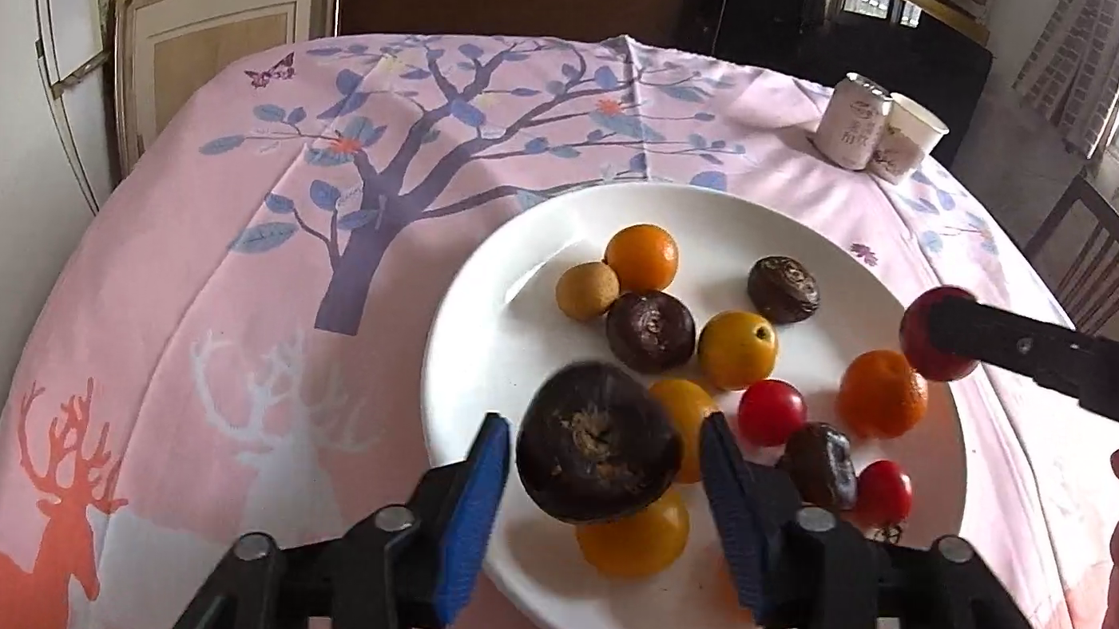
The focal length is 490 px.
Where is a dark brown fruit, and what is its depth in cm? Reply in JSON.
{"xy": [597, 454], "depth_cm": 10.6}
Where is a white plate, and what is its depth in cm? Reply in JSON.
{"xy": [482, 340], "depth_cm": 19.9}
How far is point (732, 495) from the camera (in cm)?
9.0
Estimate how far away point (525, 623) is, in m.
0.14
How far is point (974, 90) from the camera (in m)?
1.12
